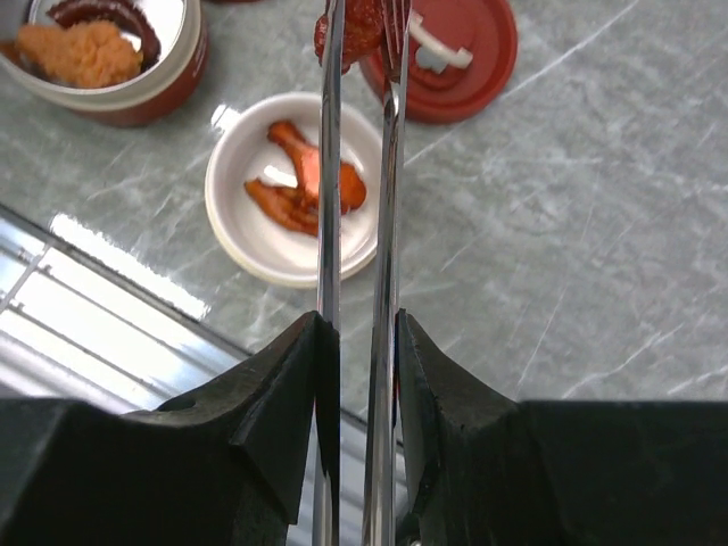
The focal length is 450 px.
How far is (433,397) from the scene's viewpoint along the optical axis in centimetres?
7.9

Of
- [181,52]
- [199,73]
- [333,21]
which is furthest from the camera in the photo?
[199,73]

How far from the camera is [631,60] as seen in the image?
0.356 m

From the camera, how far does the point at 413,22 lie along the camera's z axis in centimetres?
29.1

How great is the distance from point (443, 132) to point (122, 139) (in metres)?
0.222

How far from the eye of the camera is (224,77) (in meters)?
0.306

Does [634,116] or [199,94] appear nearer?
[199,94]

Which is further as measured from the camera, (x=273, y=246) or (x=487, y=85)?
(x=487, y=85)

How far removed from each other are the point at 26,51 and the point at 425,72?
0.244 m

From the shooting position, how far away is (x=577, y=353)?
34.7 cm

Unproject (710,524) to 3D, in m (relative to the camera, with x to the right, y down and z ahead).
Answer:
(0.022, 0.016, 0.029)

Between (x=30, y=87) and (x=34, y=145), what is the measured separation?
5.7 centimetres

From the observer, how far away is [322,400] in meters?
0.136

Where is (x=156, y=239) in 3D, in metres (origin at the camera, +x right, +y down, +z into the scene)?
(-0.145, -0.021, 0.299)

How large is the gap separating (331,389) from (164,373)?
0.682ft

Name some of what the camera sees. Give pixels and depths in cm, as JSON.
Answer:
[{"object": "red lid", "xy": [455, 51], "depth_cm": 31.5}, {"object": "red lunch box container", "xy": [159, 85], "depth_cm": 25.7}, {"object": "white lunch box bowl", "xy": [245, 222], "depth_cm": 28.5}]

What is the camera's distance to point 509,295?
338 mm

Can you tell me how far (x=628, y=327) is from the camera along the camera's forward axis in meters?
0.355
